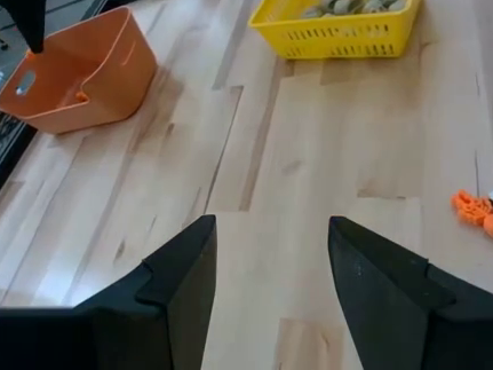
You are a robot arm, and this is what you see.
**Camera view: the yellow bin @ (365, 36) left or right of the gripper?**
Right.

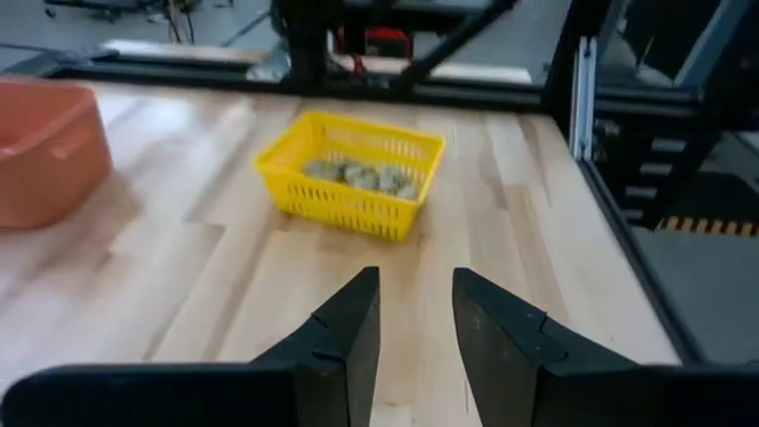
**Camera view: the orange bin @ (53, 147) left or right of the gripper?**
Left.

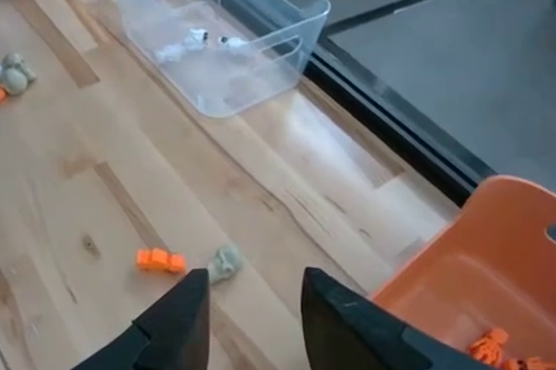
**Camera view: the orange bin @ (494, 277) left or right of the gripper?**
Right.

